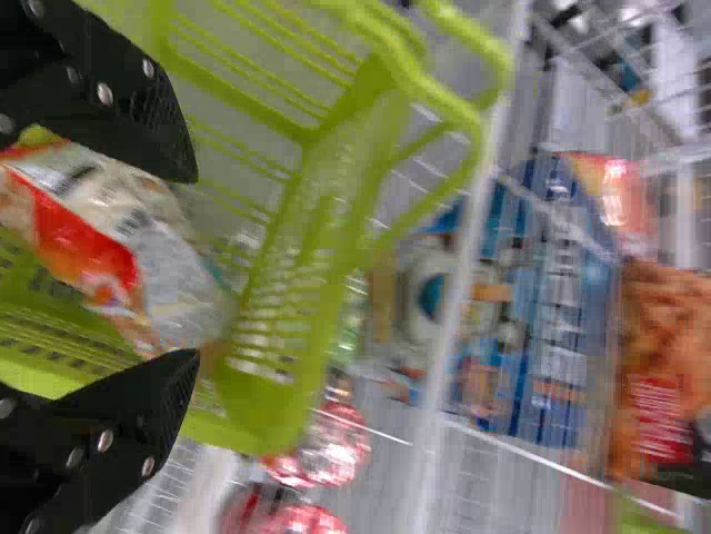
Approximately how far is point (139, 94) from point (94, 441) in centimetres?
9.7

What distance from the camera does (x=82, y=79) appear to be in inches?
4.36

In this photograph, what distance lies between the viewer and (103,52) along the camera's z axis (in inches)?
4.58

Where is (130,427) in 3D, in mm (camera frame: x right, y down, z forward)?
(-66, 47, 125)

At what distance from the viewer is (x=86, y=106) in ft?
0.375

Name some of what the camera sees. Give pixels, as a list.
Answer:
- red-and-silver bag (122, 238)
- basket (306, 279)

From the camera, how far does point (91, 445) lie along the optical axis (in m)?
0.109

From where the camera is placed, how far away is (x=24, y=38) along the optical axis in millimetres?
98

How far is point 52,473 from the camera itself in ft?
0.330

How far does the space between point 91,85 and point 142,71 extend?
0.65 inches

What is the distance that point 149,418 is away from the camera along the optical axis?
131 mm

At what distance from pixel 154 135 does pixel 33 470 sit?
3.71 inches

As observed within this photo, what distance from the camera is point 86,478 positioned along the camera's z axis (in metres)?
0.107

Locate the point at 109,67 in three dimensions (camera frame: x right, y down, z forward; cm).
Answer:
(-6.9, -5.4, 11.9)
